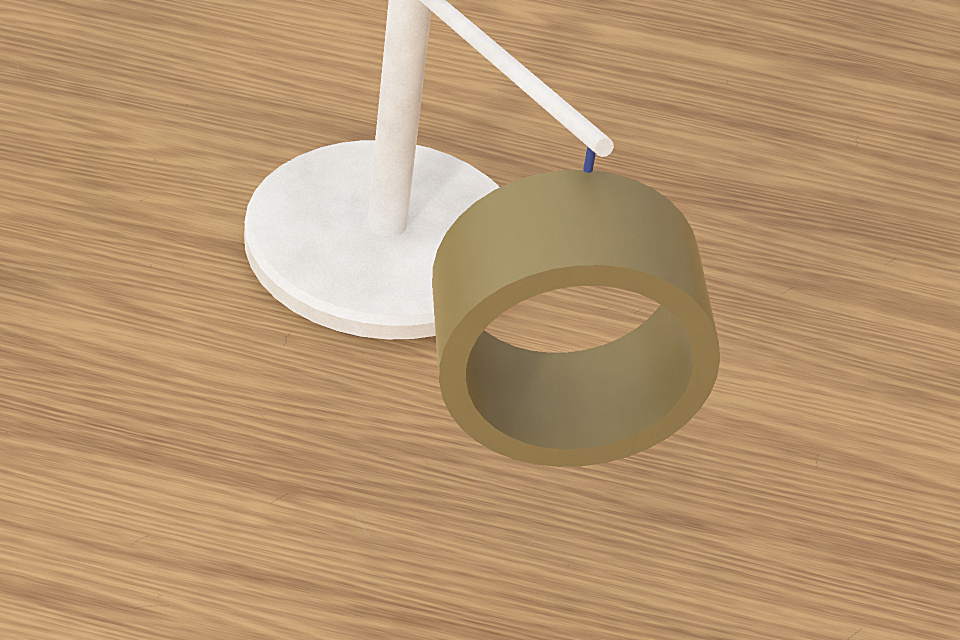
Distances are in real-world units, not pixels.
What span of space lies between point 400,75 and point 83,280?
165 millimetres

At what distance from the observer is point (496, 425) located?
0.697 meters

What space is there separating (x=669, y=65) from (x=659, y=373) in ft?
1.191

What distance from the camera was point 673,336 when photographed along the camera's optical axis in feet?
2.328

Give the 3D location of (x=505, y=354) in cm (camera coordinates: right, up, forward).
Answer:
(0.9, -1.2, 73.0)

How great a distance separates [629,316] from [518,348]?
0.169 m

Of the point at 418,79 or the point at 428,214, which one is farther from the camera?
the point at 428,214

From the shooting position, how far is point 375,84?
1.001 meters

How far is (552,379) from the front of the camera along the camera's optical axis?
0.730 m

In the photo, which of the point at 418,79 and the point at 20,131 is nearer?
the point at 418,79

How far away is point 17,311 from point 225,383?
3.77 inches

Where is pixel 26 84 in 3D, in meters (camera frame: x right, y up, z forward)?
(-0.215, 0.112, 0.970)

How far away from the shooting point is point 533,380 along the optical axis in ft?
2.386

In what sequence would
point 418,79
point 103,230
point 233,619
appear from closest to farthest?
point 233,619 → point 418,79 → point 103,230

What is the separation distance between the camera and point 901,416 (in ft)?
2.853

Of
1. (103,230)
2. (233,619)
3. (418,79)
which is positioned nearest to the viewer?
(233,619)

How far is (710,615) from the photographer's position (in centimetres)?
77.7

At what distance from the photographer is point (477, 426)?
0.695 m

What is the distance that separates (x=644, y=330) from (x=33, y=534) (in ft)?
0.796

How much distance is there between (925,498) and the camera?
83.5 centimetres

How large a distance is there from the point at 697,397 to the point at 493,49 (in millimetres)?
150

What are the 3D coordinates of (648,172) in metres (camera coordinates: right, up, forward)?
(0.080, 0.070, 0.974)
